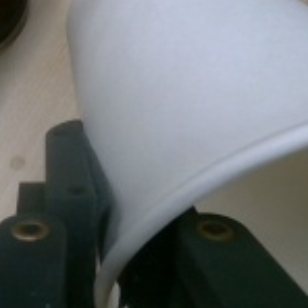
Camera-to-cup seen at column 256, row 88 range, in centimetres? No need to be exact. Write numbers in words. eight centimetres
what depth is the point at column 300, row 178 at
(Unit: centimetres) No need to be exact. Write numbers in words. seventeen centimetres
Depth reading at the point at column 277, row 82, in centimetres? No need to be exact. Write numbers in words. eight centimetres
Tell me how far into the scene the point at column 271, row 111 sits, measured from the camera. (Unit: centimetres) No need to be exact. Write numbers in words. seven centimetres
